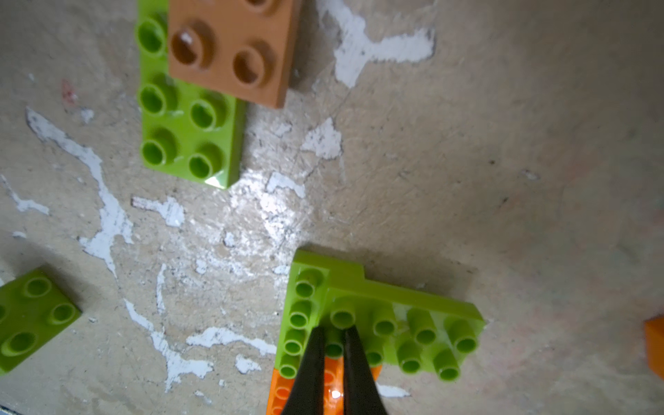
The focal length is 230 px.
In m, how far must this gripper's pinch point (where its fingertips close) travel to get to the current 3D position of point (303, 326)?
0.014

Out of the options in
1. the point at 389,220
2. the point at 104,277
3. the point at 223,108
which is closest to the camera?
the point at 223,108

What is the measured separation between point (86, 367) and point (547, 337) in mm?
265

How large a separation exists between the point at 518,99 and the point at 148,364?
22.4 cm

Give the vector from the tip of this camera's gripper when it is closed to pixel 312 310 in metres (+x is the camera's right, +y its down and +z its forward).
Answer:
(-0.009, -0.008, 0.007)

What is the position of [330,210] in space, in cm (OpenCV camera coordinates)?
(0.0, 0.2, 9.8)

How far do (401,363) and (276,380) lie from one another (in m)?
0.068

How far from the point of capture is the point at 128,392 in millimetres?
154

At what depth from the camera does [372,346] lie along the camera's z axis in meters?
0.094

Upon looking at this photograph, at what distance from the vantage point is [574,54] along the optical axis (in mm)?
74

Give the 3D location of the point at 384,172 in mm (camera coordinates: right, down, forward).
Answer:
(21, -12, 91)

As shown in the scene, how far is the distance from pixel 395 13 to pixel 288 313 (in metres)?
0.109

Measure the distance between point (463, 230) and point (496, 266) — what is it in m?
0.023

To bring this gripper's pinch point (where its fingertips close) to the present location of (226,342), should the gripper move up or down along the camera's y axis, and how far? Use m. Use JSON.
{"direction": "down", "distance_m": 0.020}

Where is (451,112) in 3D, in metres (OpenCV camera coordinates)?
(0.042, -0.031, 0.082)

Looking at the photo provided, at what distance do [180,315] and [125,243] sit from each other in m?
0.044

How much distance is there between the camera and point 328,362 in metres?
0.101

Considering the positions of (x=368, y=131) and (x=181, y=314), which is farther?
(x=181, y=314)

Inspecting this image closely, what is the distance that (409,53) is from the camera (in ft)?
0.251

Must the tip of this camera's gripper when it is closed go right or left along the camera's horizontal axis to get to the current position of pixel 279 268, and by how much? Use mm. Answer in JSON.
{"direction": "left", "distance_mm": 24}

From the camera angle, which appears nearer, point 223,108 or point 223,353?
point 223,108

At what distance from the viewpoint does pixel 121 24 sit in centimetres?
7.9

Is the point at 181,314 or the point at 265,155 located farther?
the point at 181,314

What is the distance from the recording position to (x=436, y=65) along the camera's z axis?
77 mm

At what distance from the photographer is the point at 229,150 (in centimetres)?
8.2

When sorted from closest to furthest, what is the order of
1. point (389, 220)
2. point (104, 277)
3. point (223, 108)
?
point (223, 108), point (389, 220), point (104, 277)

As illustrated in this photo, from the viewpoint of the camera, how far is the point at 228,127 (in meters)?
0.079
